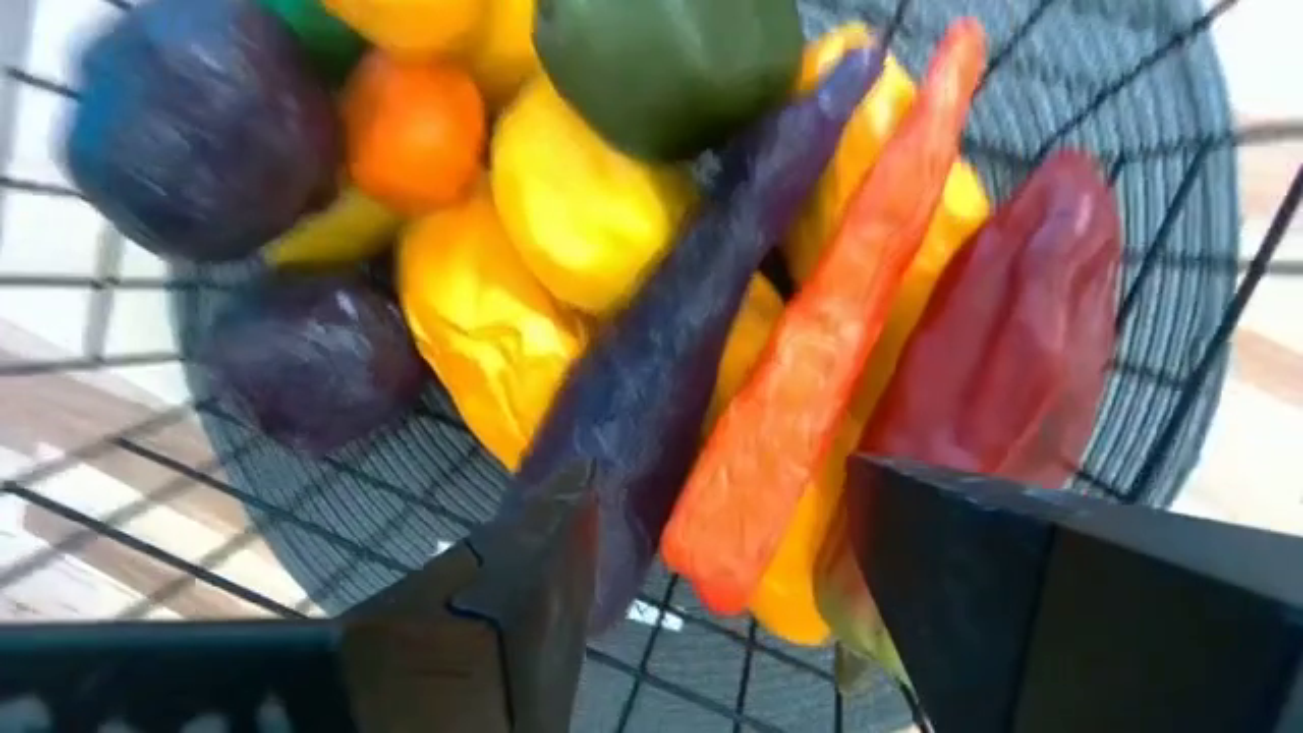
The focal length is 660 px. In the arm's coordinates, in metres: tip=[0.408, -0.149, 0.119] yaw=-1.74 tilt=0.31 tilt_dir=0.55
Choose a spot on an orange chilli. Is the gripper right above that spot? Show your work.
Orange chilli: pixel (817, 387)
Spot straight below the gripper: (747, 426)
Gap right in the picture ≈ 0.016 m
Gap up in the picture ≈ 0.009 m
Picture right, in the arm's axes = (cos(yaw), sin(yaw)) = (cos(-1.74), sin(-1.74)) = (-0.168, -0.986)
Picture up, in the arm's axes = (-sin(yaw), cos(yaw)) = (0.986, -0.168)
Move = gap right * picture right + gap up * picture up = 0.016 * (-0.168, -0.986) + 0.009 * (0.986, -0.168) = (0.006, -0.017) m
Target = tip + move = (0.408, -0.149) + (0.006, -0.017) = (0.414, -0.166) m
Length of the move = sqrt(0.006^2 + (-0.017)^2) = 0.018 m
Lined up (within 0.02 m)? 0.018 < 0.02, so yes
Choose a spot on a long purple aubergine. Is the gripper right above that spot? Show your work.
Long purple aubergine: pixel (683, 306)
Spot straight below the gripper: (747, 426)
Gap right in the picture ≈ -0.015 m
Gap up in the picture ≈ 0.027 m
Picture right, in the arm's axes = (cos(yaw), sin(yaw)) = (cos(-1.74), sin(-1.74)) = (-0.168, -0.986)
Picture up, in the arm's axes = (-sin(yaw), cos(yaw)) = (0.986, -0.168)
Move = gap right * picture right + gap up * picture up = -0.015 * (-0.168, -0.986) + 0.027 * (0.986, -0.168) = (0.029, 0.010) m
Target = tip + move = (0.408, -0.149) + (0.029, 0.010) = (0.437, -0.139) m
Length of the move = sqrt(0.029^2 + 0.010^2) = 0.031 m
Lined up (within 0.02 m)? 0.031 >= 0.02, so no
